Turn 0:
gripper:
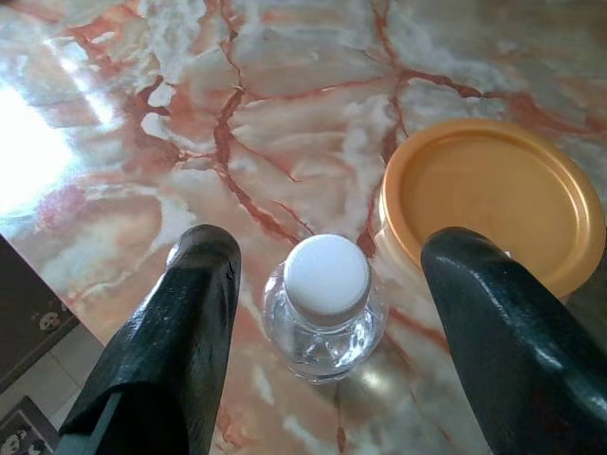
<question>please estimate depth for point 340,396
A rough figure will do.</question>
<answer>23 cm</answer>
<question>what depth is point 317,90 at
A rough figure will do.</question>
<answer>36 cm</answer>
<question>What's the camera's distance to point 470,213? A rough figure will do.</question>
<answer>24 cm</answer>
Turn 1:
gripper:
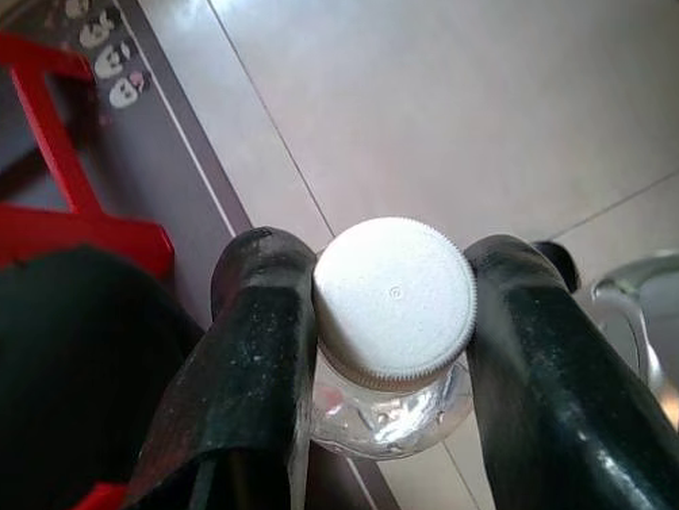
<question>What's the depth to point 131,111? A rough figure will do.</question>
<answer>79 cm</answer>
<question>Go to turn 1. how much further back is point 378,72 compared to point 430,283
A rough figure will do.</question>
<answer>59 cm</answer>
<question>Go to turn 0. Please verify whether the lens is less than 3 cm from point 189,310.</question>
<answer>no</answer>
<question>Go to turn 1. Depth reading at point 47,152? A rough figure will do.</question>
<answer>67 cm</answer>
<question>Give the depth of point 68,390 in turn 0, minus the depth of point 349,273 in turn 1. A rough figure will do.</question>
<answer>83 cm</answer>
